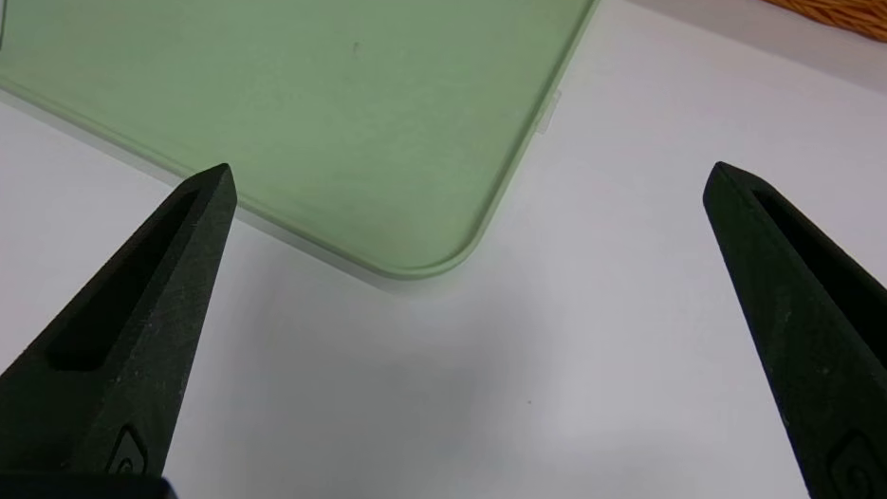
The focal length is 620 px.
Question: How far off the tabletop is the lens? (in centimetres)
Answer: The camera is 25.9 centimetres above the tabletop.

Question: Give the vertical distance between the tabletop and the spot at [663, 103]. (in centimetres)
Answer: Relative to the tabletop, the height of the spot at [663, 103] is 0.0 centimetres.

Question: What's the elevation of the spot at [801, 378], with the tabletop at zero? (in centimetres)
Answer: The spot at [801, 378] is 17.7 centimetres above the tabletop.

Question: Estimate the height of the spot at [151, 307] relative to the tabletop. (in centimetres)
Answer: The spot at [151, 307] is 17.8 centimetres above the tabletop.

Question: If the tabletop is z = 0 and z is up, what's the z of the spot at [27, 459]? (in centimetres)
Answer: Relative to the tabletop, the height of the spot at [27, 459] is 19.1 centimetres.

